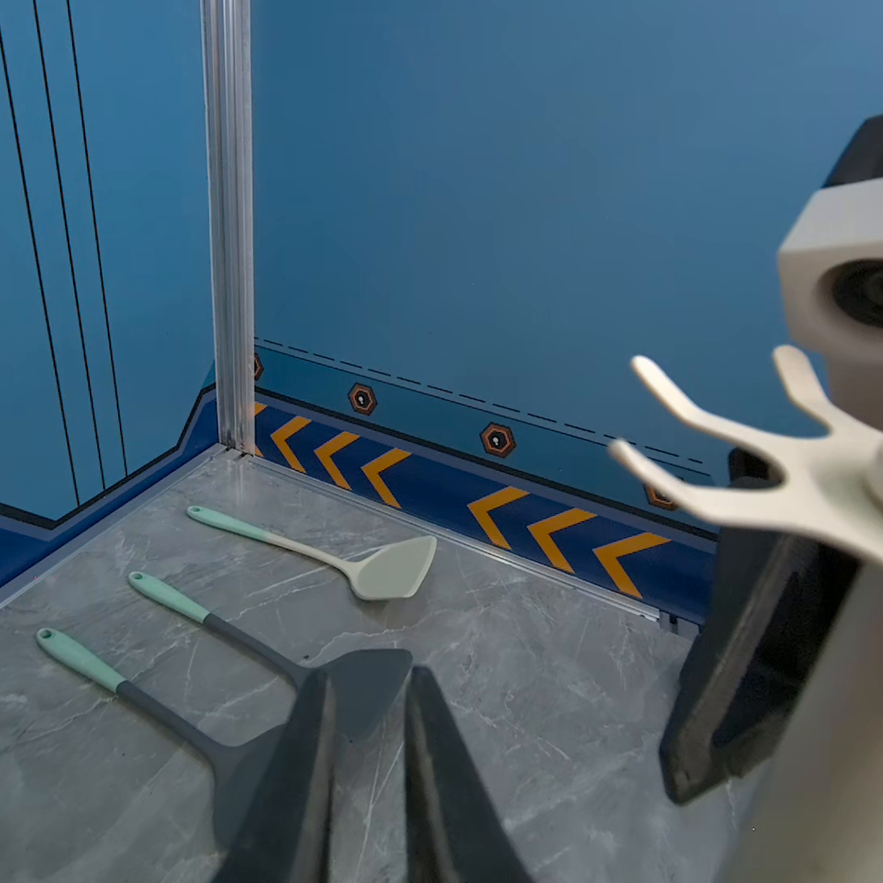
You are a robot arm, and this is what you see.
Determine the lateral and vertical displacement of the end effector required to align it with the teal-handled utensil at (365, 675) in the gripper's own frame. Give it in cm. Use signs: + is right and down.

(-0.6, 34.0)

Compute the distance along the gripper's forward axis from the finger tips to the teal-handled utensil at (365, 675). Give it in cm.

25.8

